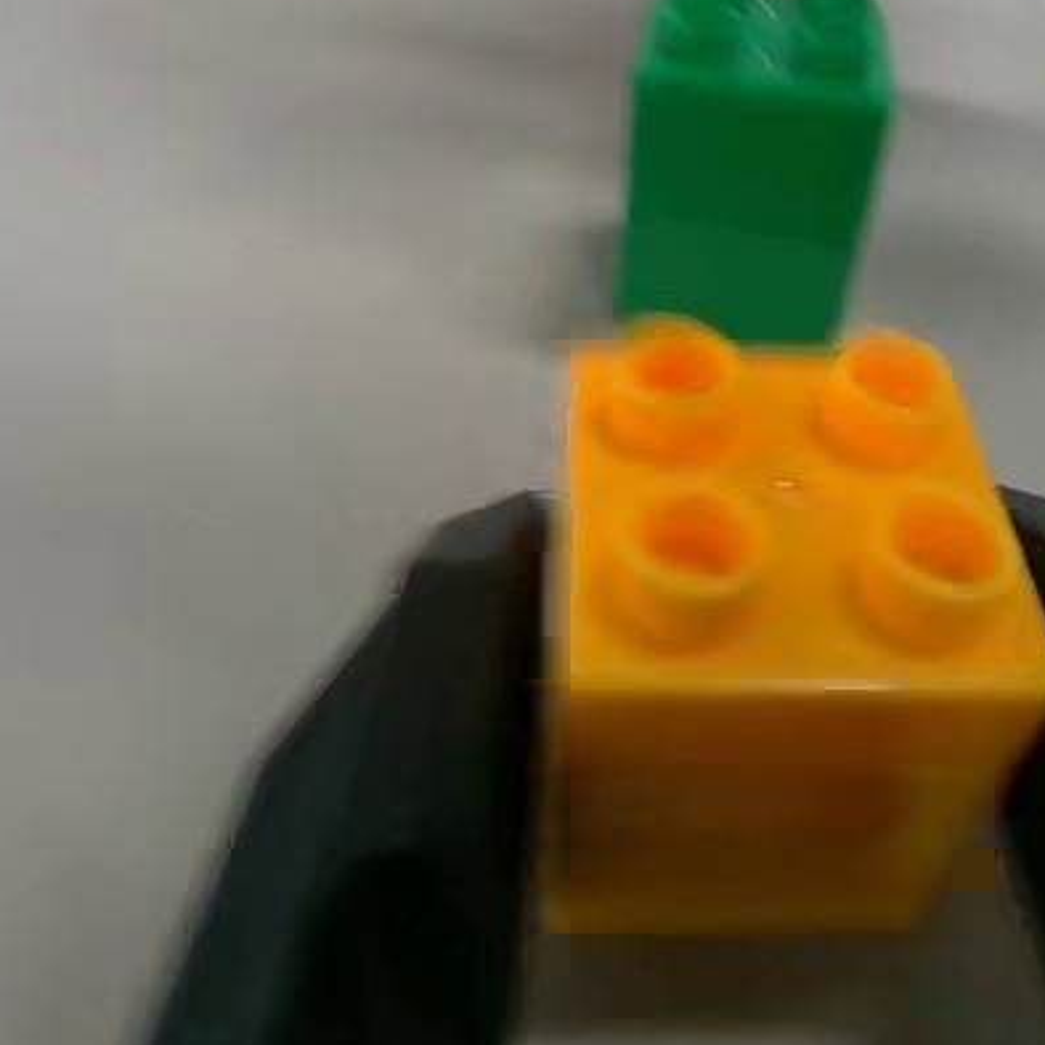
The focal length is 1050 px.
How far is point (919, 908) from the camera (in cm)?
8.0
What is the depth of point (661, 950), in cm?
7.8
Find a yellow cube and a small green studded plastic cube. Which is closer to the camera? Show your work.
Yellow cube: pixel (810, 677), depth: about 6.8 cm
Small green studded plastic cube: pixel (765, 80), depth: about 12.1 cm
Compare the depths: 6.8 < 12.1
Closer: yellow cube
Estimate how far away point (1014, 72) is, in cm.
21.6
